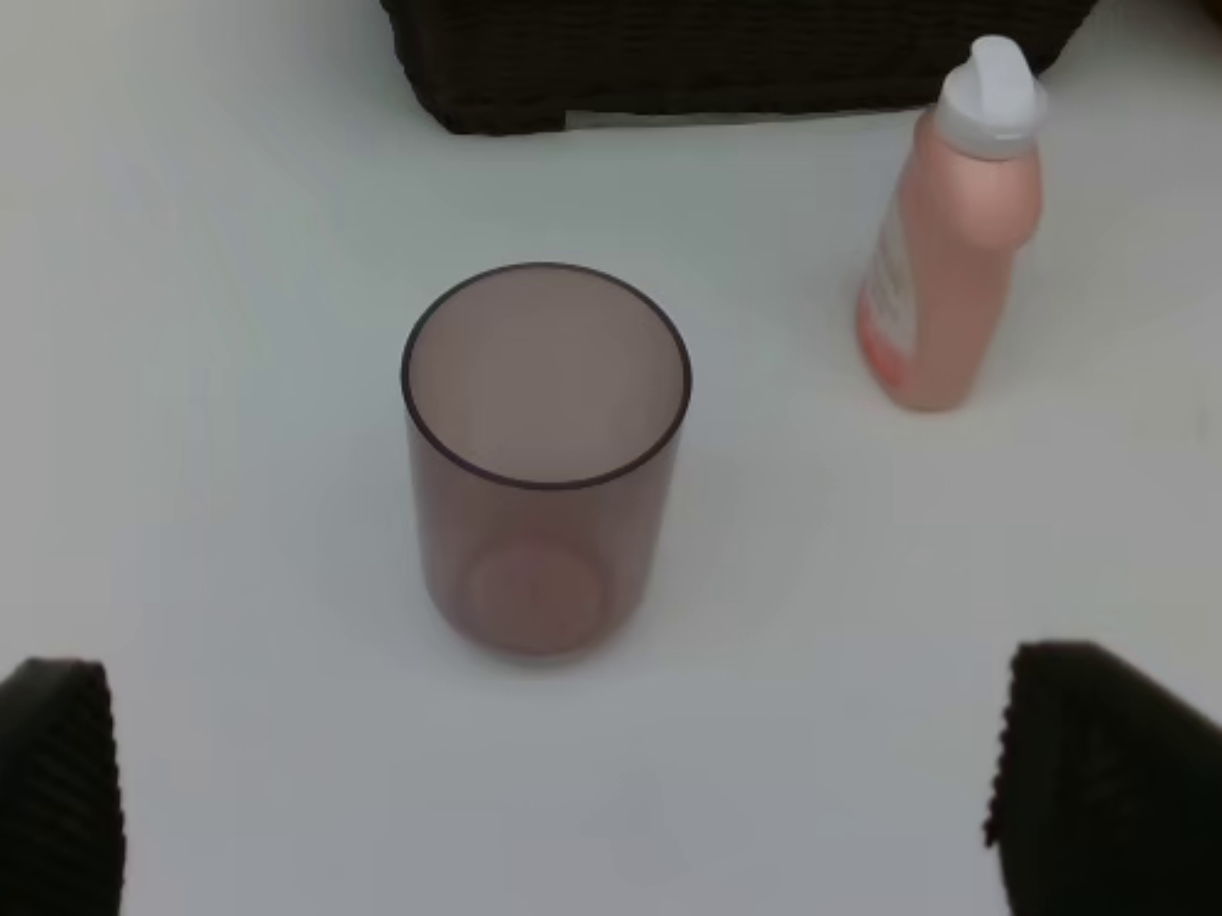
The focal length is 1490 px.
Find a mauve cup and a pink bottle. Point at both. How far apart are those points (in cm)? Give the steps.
Mauve cup: pixel (547, 375), depth: about 40.0 cm
Pink bottle: pixel (968, 199), depth: about 41.3 cm
Offset in the image plane: about 12.6 cm
Depth offset = 41.3 - 40.0 = 1.3 cm
Distance = sqrt(offset in the image plane^2 + depth offset^2) = sqrt(12.6^2 + 1.3^2) = 12.7 cm
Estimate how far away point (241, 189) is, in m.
0.530
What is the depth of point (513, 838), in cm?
38.0
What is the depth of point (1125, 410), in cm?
47.6
